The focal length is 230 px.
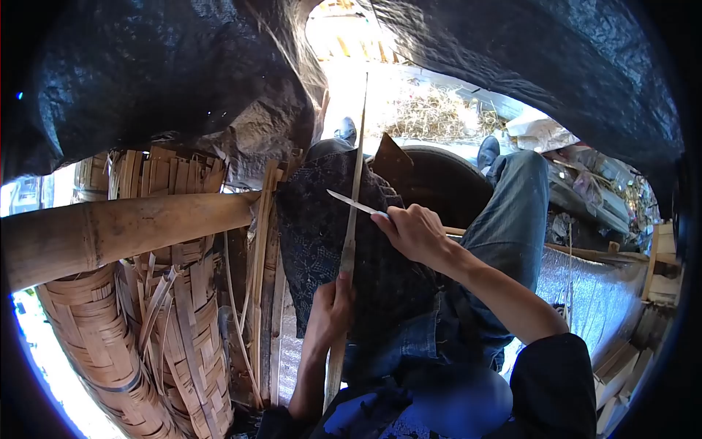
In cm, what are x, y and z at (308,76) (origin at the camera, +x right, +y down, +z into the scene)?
(-11.0, -38.7, 55.8)

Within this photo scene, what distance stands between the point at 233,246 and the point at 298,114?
41.3 centimetres

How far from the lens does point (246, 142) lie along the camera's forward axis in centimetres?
68.1

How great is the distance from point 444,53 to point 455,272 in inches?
19.14

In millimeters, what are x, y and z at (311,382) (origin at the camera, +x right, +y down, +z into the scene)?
(-53, 259, 262)

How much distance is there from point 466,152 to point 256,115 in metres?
0.869

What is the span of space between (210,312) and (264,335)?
16.6 centimetres

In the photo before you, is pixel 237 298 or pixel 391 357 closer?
pixel 391 357

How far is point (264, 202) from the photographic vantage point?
0.494m

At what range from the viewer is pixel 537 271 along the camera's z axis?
295 millimetres

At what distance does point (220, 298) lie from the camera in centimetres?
60.5

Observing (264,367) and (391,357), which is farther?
(264,367)

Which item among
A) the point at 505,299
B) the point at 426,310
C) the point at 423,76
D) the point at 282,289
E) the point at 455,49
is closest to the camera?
the point at 505,299

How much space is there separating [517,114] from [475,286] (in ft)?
3.479

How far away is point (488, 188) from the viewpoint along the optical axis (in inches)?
22.91

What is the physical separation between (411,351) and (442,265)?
13.2 cm

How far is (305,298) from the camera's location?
37.5 cm

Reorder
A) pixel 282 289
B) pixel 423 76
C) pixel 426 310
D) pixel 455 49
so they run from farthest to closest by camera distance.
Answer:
pixel 423 76 > pixel 282 289 > pixel 455 49 > pixel 426 310

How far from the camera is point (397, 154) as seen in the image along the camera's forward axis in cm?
59.0

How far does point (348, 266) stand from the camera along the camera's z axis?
1.116 ft

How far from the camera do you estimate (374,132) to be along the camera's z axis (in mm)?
962

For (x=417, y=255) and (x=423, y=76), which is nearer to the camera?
(x=417, y=255)

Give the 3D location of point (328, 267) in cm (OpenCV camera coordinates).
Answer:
(-3.0, 9.2, 35.6)
